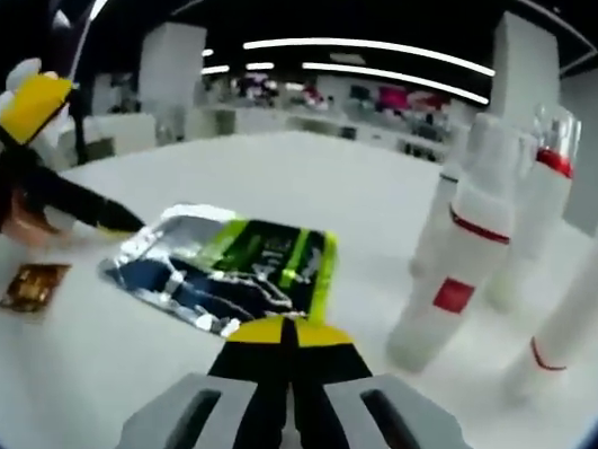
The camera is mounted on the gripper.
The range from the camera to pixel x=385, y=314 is 14 cm.
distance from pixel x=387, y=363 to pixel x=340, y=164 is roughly 44 cm
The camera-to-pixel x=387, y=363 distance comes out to 11 cm.
